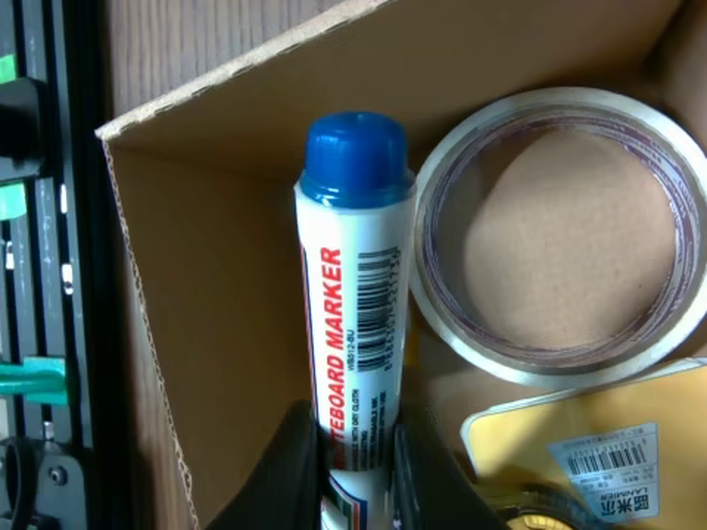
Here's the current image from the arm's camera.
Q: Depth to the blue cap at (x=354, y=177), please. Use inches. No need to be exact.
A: approx. 2 inches
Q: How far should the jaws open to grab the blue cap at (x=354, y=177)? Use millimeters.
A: approx. 12 millimeters
